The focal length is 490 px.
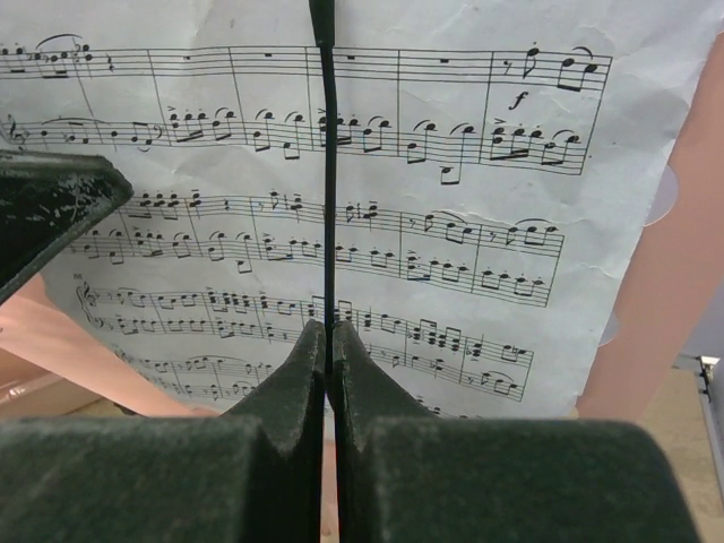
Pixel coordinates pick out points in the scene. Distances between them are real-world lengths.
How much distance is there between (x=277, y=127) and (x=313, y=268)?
4.8cm

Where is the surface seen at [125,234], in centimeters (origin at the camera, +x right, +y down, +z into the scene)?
(-8.3, -1.3, 16.8)

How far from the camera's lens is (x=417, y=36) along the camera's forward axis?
11.5 centimetres

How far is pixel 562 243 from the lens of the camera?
14.3 centimetres

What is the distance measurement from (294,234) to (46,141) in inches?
3.27

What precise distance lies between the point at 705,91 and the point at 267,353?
0.521ft

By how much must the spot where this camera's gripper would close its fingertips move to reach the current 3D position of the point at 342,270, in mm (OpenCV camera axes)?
(3, -18, 12)

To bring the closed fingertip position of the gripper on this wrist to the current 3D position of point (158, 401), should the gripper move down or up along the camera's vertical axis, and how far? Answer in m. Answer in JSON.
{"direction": "down", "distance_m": 0.046}

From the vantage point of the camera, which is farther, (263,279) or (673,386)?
(673,386)

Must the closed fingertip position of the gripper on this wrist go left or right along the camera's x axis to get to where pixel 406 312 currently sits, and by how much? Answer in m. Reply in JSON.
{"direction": "right", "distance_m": 0.025}

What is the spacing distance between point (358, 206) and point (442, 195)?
2.5cm

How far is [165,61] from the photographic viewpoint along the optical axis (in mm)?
130

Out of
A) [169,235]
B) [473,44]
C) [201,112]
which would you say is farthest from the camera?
[169,235]

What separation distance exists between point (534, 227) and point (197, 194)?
0.333 feet

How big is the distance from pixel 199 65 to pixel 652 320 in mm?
155

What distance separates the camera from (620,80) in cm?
11.6

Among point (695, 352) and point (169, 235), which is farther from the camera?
point (695, 352)

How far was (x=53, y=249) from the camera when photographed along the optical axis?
141 mm

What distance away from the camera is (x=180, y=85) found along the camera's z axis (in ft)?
0.437

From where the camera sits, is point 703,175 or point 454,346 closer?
point 703,175

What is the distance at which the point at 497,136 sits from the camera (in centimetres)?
12.6

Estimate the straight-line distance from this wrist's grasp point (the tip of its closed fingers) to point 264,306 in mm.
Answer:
40

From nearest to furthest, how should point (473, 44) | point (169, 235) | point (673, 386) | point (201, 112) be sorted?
point (473, 44)
point (201, 112)
point (169, 235)
point (673, 386)

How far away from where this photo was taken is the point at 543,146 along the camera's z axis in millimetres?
126

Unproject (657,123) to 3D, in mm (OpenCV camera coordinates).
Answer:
(71, -35, 122)

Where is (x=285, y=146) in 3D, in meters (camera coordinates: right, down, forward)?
(-0.022, -0.035, 0.138)

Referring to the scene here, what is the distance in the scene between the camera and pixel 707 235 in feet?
0.464
